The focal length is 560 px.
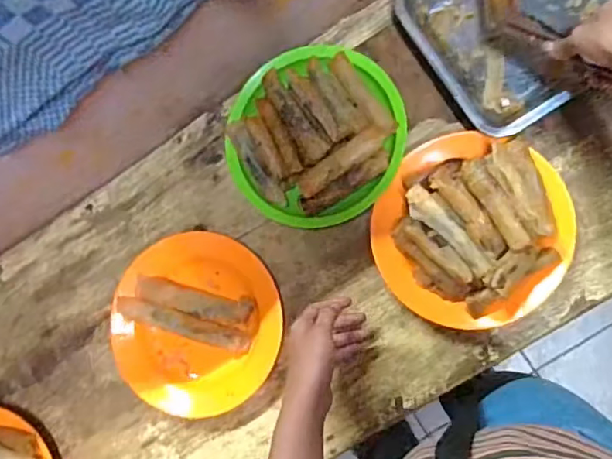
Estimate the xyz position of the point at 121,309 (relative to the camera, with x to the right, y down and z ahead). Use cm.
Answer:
(-22.2, 9.8, 68.2)

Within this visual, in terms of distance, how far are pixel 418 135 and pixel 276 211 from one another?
0.189 metres

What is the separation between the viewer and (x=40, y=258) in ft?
2.476

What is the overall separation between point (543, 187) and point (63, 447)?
0.660 meters

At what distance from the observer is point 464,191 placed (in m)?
0.571

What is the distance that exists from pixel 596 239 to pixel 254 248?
1.277 ft

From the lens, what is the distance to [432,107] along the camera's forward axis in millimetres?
656

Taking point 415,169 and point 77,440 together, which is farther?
point 77,440

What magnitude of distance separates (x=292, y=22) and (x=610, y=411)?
1097mm

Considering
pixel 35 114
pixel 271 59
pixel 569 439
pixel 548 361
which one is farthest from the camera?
pixel 548 361

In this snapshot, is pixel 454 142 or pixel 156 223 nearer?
pixel 454 142

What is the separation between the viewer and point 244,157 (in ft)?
2.131

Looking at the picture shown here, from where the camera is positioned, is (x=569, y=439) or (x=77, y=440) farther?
(x=77, y=440)

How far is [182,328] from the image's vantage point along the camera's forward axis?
66.4 cm

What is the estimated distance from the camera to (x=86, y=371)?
2.345 feet

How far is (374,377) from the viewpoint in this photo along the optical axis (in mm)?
634

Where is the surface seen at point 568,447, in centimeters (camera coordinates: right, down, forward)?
(20.4, 17.0, 41.8)

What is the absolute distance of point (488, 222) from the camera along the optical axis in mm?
566

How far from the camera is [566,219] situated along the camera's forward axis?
0.576m

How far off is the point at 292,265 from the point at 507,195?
0.259 m

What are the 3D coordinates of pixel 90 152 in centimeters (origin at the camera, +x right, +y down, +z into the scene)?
(-26.0, -9.3, 69.1)

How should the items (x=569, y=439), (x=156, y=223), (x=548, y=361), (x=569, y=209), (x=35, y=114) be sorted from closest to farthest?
1. (x=569, y=439)
2. (x=35, y=114)
3. (x=569, y=209)
4. (x=156, y=223)
5. (x=548, y=361)
